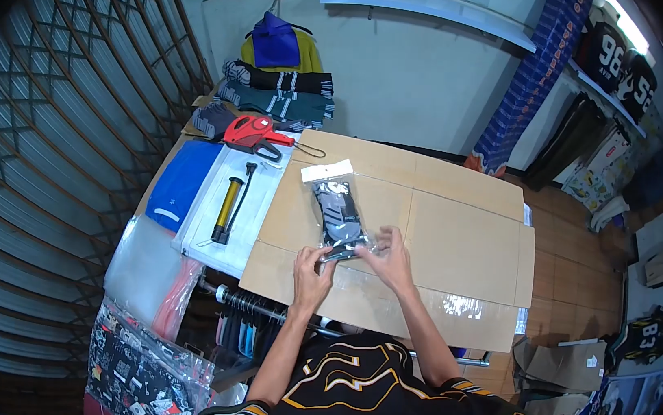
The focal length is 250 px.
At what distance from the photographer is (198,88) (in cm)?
165.0

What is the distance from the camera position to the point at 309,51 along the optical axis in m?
1.171

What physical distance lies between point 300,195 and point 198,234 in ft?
0.995

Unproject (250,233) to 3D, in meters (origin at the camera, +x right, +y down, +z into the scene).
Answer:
(-0.213, 0.066, 0.629)

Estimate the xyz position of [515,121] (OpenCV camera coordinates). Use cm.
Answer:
(115.4, -55.0, 118.1)

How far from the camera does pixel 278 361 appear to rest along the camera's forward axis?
43.0 centimetres

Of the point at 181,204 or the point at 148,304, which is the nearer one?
the point at 148,304

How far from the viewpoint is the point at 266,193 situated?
2.223ft

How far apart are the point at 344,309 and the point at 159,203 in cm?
75.8

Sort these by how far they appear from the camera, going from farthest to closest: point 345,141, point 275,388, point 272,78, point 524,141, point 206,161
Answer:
1. point 524,141
2. point 272,78
3. point 206,161
4. point 345,141
5. point 275,388

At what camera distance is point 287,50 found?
1.141 meters

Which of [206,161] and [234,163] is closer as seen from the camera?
[234,163]

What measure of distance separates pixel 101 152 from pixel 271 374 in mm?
1531

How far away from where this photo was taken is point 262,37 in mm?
1052

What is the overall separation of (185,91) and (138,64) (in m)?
0.510

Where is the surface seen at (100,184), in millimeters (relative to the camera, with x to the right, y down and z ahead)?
(-1373, -160, 1002)

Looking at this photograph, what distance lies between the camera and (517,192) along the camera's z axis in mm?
626

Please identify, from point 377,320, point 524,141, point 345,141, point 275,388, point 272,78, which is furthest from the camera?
point 524,141

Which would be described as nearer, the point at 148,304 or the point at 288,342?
the point at 288,342

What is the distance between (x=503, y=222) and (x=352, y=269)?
18.20 inches

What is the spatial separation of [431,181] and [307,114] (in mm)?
563

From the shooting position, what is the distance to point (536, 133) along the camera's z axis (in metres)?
1.394

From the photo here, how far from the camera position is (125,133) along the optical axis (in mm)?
1112
